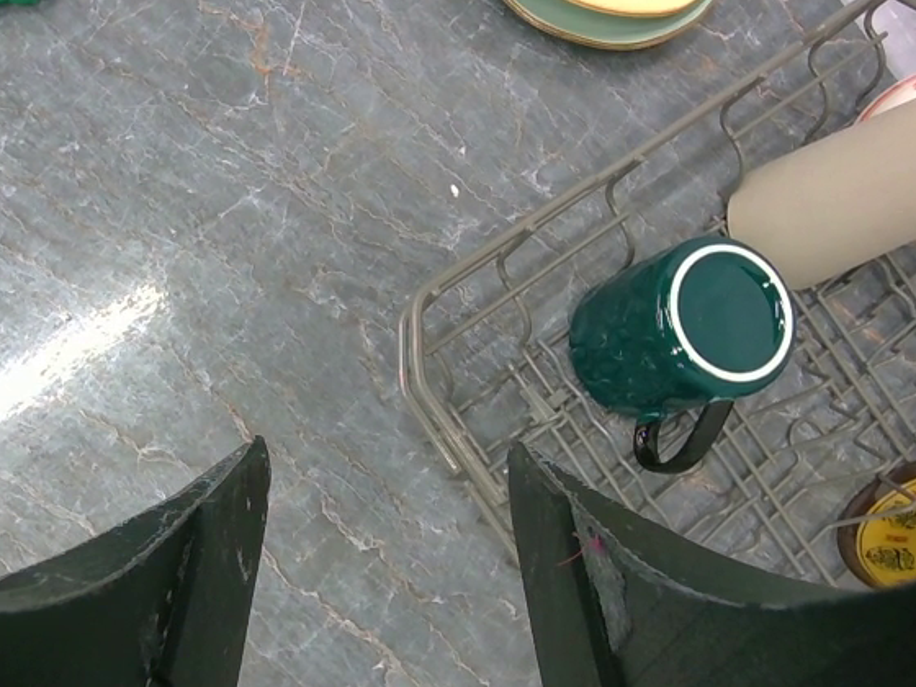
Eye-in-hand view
To grab the beige cup, should the gripper move toward the right or left side of the image?
A: right
B: left
A
With x increasing rightward in the image, would sorting the list [the green mug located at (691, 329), the beige cup] by ascending x leave it unchanged?
A: no
B: yes
B
